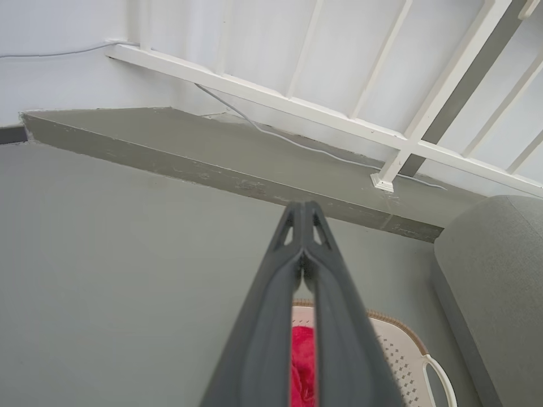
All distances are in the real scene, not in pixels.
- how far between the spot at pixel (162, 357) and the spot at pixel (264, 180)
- ~465 millimeters
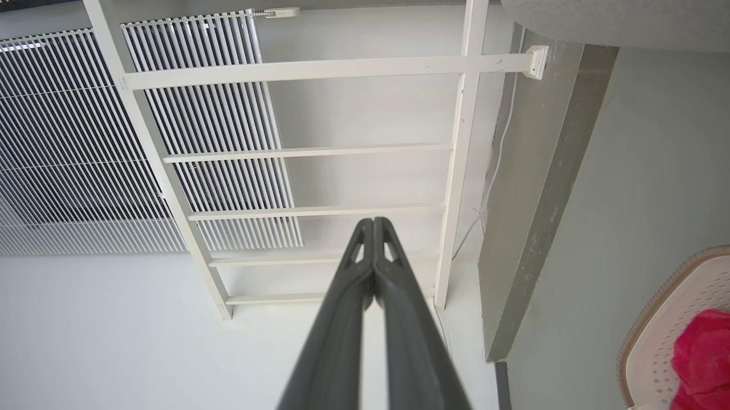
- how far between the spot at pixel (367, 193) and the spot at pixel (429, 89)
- ~443 millimeters
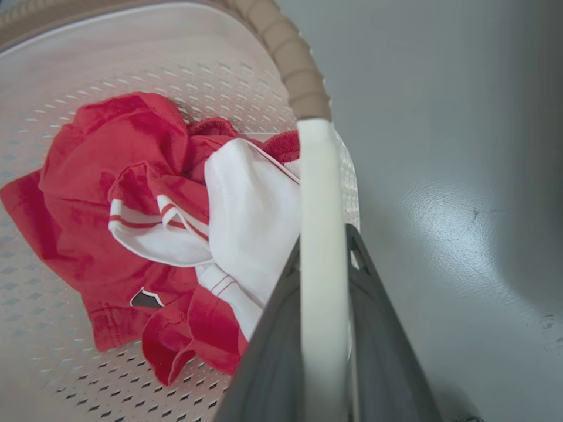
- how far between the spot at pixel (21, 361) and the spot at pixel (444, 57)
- ~513 millimeters
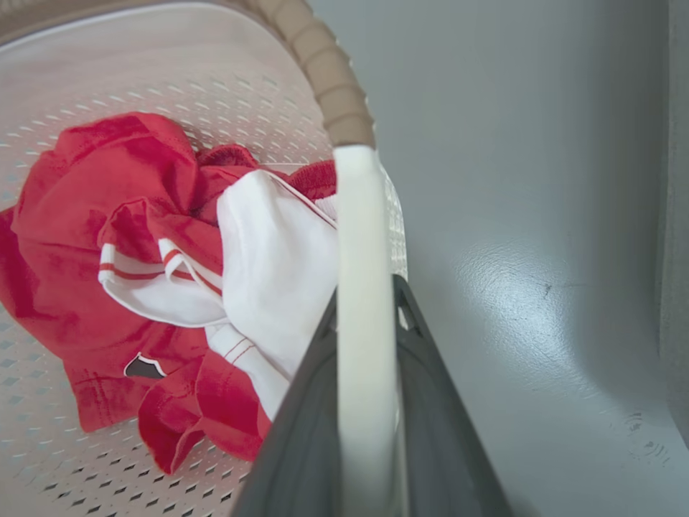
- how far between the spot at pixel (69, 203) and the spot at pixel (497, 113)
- ~380 millimeters
